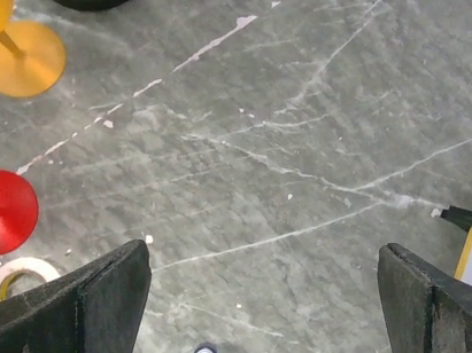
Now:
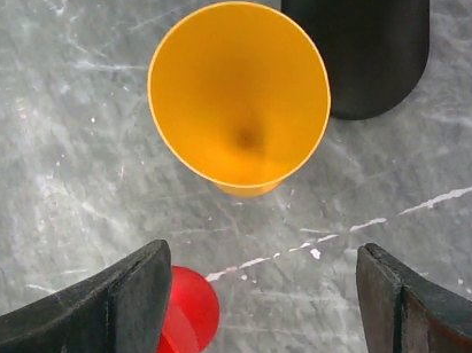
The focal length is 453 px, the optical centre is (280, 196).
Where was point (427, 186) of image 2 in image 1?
[189, 43]
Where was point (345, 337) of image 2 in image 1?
[155, 184]
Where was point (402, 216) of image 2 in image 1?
[175, 72]
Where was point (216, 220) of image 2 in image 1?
[12, 122]
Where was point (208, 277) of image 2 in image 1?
[18, 172]
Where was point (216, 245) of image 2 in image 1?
[17, 143]
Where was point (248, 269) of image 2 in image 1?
[53, 154]
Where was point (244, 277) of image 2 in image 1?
[50, 162]
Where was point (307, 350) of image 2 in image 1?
[125, 205]
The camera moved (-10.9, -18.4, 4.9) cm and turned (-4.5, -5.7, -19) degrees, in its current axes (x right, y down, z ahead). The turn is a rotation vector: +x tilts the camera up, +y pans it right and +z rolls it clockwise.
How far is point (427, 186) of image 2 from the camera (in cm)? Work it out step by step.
Same point in image 1: (189, 43)
Lens distortion: small
Corrected for the turn = (189, 43) rotated by (4.5, 5.7, 19) degrees = (294, -10)
Shift in y = -10 − 186 = -196 px
Pixels from centre = -10 − 196 = -206 px
Depth = (focal length × move down − pixels from centre × move ahead) / shift = (453 × (-18.4) − (-206) × 4.9) / (-196) = (-8335.2 − (-1009.4)) / (-196) = -7325.8 / (-196) = 37.4 cm
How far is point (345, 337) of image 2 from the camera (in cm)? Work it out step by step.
Same point in image 1: (155, 184)
Lens distortion: small
Corrected for the turn = (155, 184) rotated by (4.5, 5.7, 19) degrees = (217, 117)
Shift in y = 117 − 337 = -220 px
Pixels from centre = 117 − 196 = -79 px
Depth = (focal length × move down − pixels from centre × move ahead) / shift = (453 × (-18.4) − (-79) × 4.9) / (-220) = (-8335.2 − (-387.1)) / (-220) = -7948.1 / (-220) = 36.1 cm
